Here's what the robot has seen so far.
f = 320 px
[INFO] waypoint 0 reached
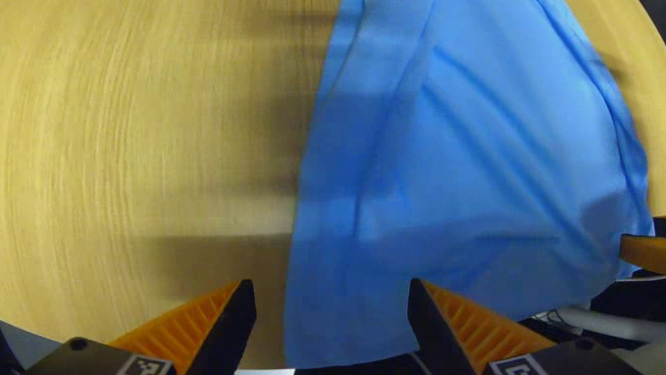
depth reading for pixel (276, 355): 187 millimetres
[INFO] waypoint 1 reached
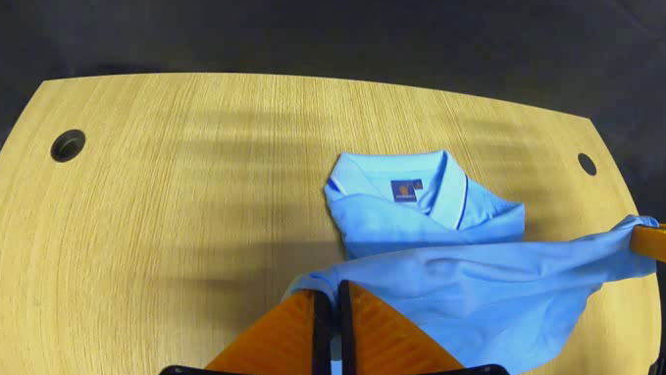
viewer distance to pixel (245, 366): 85 millimetres
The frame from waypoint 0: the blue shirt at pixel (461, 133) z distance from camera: 201 millimetres
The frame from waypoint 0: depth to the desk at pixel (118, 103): 176 millimetres
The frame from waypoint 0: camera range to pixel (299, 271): 187 millimetres
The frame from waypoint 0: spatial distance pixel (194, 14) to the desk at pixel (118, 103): 95 millimetres
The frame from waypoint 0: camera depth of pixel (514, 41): 211 millimetres
